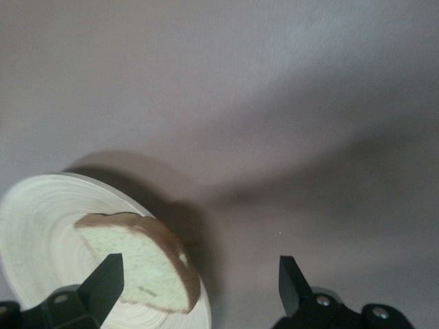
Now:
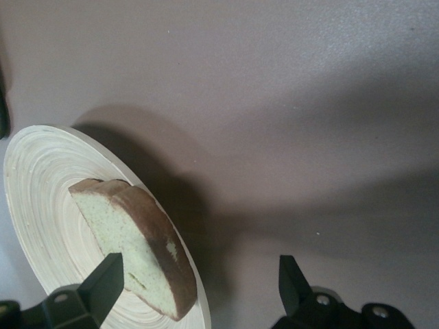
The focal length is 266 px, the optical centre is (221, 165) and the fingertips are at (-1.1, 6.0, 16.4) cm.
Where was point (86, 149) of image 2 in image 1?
[96, 190]
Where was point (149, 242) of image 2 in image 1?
[167, 256]
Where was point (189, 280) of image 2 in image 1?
[196, 280]
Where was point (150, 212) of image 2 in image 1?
[165, 234]
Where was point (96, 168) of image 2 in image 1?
[100, 205]
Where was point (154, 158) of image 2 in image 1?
[149, 191]
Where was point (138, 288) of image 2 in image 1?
[147, 298]
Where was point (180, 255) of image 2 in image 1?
[189, 262]
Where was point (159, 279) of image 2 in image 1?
[173, 283]
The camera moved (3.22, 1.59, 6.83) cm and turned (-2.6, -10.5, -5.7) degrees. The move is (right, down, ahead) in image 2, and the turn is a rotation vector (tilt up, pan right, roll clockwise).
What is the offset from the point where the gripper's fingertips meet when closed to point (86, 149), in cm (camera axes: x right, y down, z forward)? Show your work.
Same point in image 1: (96, 190)
Lens distortion: small
Without the rotation = (96, 190) rotated by (2.6, 10.5, 5.7) degrees = (150, 167)
Disparity in x = 150 - 86 = 64 px
Pixels from centre = 150 - 221 = -71 px
Depth = (focal length × move right - pixels from centre × move ahead) / disparity = (266 × 3.22 - (-71) × 6.83) / 64 = (856.52 - (-484.93)) / 64 = 1341.45 / 64 = 21.0 cm
Right of the camera = (x - centre x) × depth / focal length = (86 - 221) × 21.0 / 266 = -10.7 cm
Down from the camera = (y - centre y) × depth / focal length = (149 - 165) × 21.0 / 266 = -1.3 cm
From the fingertips = (right, down, depth) - fingertips = (-10.7, -1.3, 21.0) - (-1.1, 6.0, 16.4) = (-9.6, -7.3, 4.6) cm
Between the fingers? no
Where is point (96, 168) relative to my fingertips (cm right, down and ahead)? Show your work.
Same point in image 1: (100, 205)
Lens distortion: small
Without the rotation = (100, 205) rotated by (2.6, 10.5, 5.7) degrees = (153, 182)
Disparity in x = 153 - 96 = 57 px
Pixels from centre = 153 - 221 = -68 px
Depth = (focal length × move right - pixels from centre × move ahead) / disparity = (266 × 3.22 - (-68) × 6.83) / 57 = (856.52 - (-464.44)) / 57 = 1320.96 / 57 = 23.2 cm
Right of the camera = (x - centre x) × depth / focal length = (96 - 221) × 23.2 / 266 = -10.9 cm
Down from the camera = (y - centre y) × depth / focal length = (168 - 165) × 23.2 / 266 = 0.3 cm
From the fingertips = (right, down, depth) - fingertips = (-10.9, 0.3, 23.2) - (-1.1, 6.0, 16.4) = (-9.8, -5.7, 6.8) cm
Between the fingers? no
